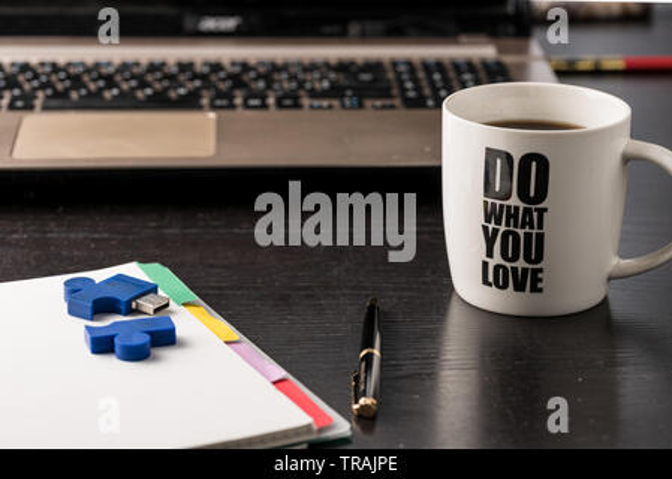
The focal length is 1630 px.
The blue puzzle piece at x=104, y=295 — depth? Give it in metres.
~0.709 m.
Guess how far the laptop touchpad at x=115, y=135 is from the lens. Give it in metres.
~0.889 m.
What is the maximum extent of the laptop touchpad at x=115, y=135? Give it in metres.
~0.109 m.
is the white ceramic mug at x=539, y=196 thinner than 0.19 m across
Yes.
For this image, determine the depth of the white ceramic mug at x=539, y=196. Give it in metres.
~0.710 m.
